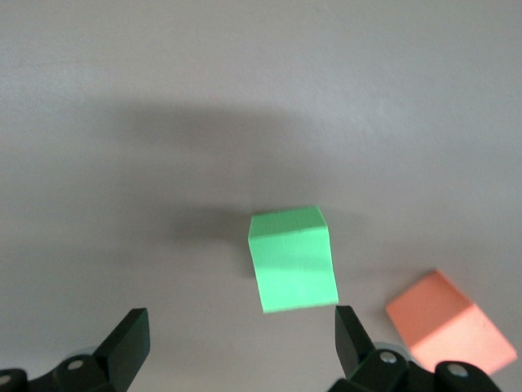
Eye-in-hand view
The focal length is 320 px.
**Question:** If I put my fingers on the right side of the orange cube at pixel x=449, y=322, from the camera's view, are they between the orange cube at pixel x=449, y=322 and the green block at pixel x=292, y=258?
**Answer:** No.

**Question:** To pass between the green block at pixel x=292, y=258 and the orange cube at pixel x=449, y=322 without going around either, which side of the orange cube at pixel x=449, y=322 should the fingers skim past, left or right?
**Answer:** Left.

